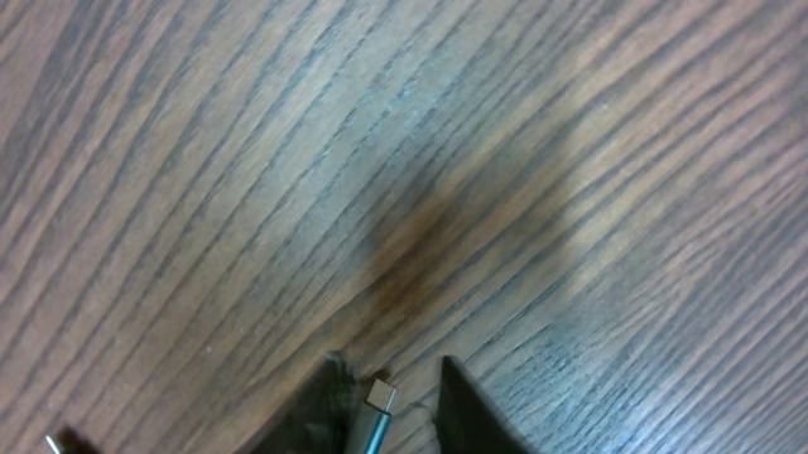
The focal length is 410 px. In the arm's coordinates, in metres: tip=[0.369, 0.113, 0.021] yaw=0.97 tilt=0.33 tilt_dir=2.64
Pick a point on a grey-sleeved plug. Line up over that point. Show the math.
Grey-sleeved plug: pixel (371, 421)
Spot straight below the gripper: (403, 331)
Gap right in the picture ≈ -0.009 m
Gap up in the picture ≈ -0.028 m
Picture right, in the arm's axes = (cos(yaw), sin(yaw)) = (cos(0.97), sin(0.97)) = (0.565, 0.825)
Picture up, in the arm's axes = (-sin(yaw), cos(yaw)) = (-0.825, 0.565)
Move = gap right · picture right + gap up · picture up = -0.009 · (0.565, 0.825) + (-0.028) · (-0.825, 0.565) = (0.018, -0.023) m
New position = tip + move = (0.369, 0.113) + (0.018, -0.023) = (0.387, 0.090) m
Distance to move = √(0.018² + (-0.023)²) = 0.029 m
Already lined up (within 0.02 m)? 0.029 ≥ 0.02, so no
